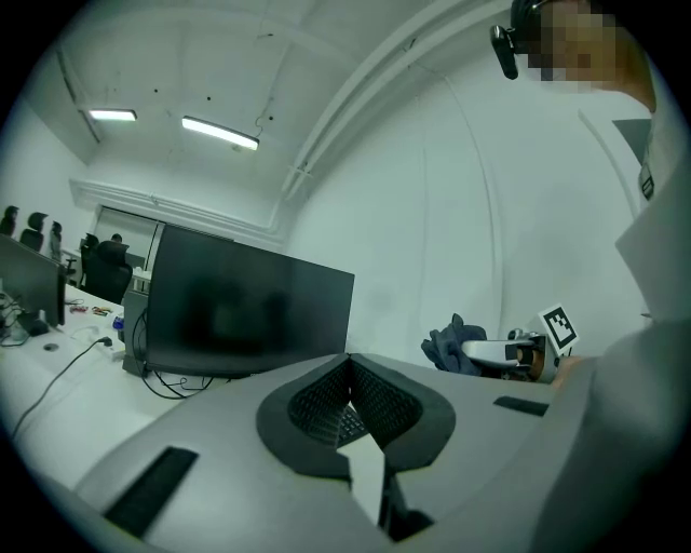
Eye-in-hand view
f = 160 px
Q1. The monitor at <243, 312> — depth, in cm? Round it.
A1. 38

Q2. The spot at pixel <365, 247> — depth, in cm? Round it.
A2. 106

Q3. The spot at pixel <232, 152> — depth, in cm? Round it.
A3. 224

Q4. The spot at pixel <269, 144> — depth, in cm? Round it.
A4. 217

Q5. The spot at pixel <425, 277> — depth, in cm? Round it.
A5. 64

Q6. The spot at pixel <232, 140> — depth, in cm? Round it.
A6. 151

